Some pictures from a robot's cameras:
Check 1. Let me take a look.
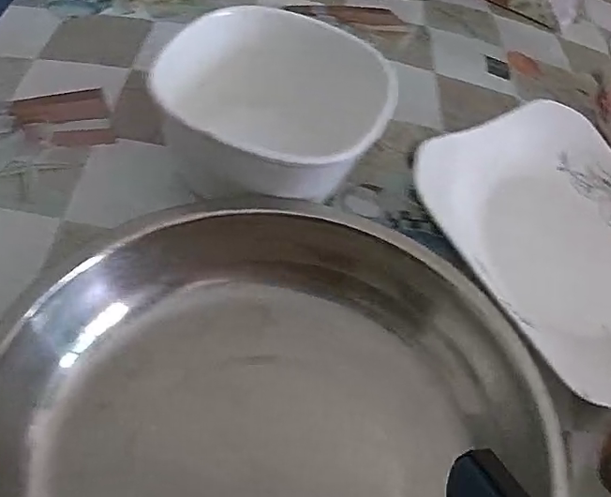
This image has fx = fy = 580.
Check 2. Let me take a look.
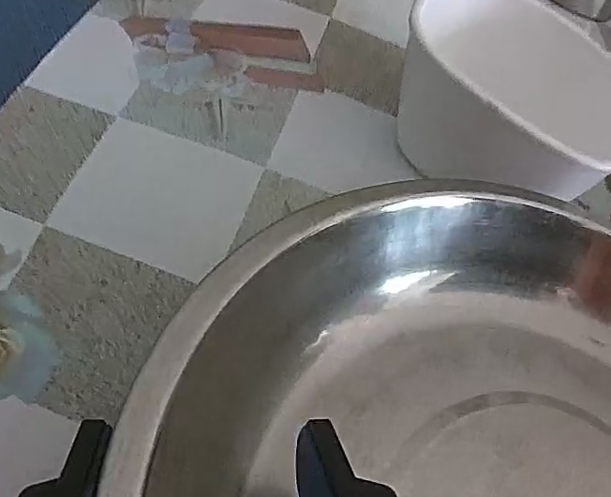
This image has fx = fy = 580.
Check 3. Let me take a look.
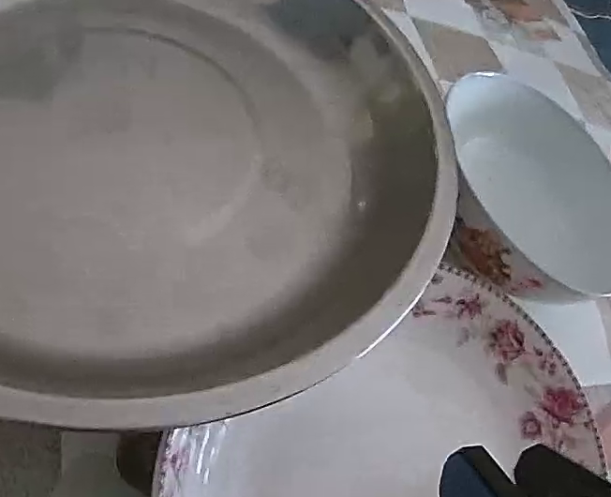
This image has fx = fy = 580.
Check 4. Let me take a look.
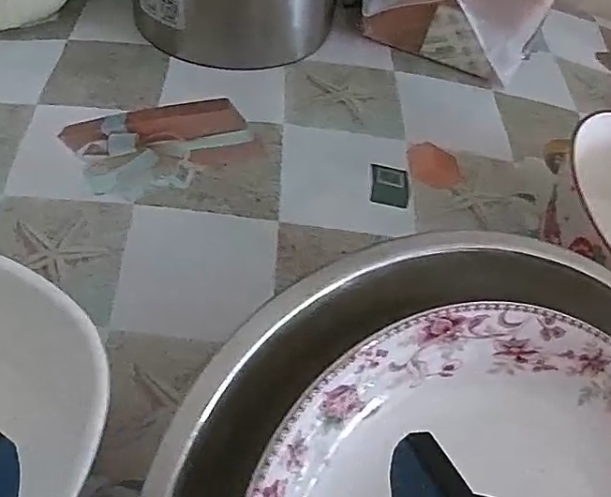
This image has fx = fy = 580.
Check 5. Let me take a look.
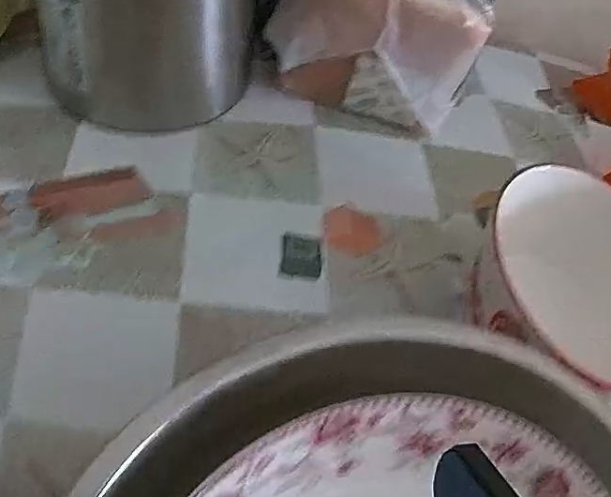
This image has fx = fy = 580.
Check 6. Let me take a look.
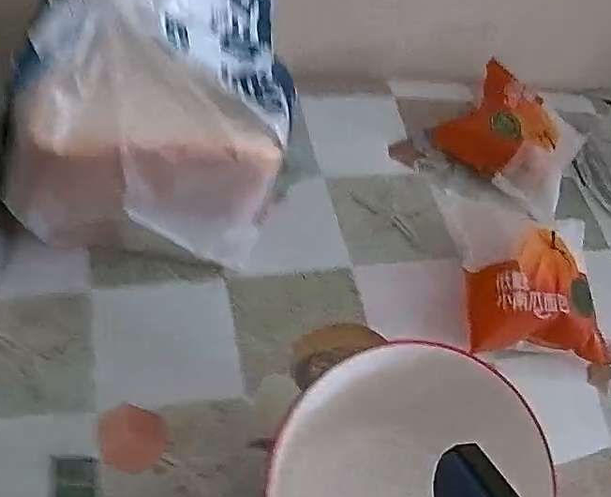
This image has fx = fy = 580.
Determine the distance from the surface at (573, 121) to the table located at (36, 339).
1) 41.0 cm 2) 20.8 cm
1
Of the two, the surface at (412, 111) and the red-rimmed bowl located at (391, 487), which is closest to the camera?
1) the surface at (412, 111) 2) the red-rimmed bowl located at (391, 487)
2
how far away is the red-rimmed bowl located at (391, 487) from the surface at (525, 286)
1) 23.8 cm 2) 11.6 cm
2
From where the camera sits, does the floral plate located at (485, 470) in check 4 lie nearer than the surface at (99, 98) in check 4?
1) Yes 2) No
1
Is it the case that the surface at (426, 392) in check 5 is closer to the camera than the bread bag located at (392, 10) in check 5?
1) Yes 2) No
1
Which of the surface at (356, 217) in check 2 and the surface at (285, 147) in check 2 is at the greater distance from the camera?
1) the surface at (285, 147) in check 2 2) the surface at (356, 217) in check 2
1
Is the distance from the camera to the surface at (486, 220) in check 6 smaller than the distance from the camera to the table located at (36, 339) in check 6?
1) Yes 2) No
2
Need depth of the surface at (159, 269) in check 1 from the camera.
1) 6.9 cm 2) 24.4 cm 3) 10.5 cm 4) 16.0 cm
2
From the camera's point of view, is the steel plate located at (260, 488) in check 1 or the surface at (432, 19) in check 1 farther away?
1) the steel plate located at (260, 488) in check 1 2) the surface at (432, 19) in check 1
2
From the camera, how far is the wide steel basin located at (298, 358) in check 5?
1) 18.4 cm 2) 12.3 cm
1
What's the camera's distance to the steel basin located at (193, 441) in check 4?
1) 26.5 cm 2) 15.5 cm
2
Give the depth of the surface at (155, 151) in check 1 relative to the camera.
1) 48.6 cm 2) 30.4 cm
2
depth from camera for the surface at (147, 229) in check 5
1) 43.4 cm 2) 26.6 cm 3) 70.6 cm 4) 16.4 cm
2
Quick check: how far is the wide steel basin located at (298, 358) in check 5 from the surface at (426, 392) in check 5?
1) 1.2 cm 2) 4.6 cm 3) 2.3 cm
2
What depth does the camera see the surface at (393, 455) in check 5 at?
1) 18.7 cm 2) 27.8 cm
1
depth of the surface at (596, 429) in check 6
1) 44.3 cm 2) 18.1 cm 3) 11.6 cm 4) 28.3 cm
4
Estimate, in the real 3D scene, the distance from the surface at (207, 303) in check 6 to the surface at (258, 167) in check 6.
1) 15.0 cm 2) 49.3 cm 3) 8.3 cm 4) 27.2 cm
3
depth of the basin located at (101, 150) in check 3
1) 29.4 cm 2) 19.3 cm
2
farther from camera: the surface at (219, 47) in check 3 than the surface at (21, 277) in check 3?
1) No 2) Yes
2
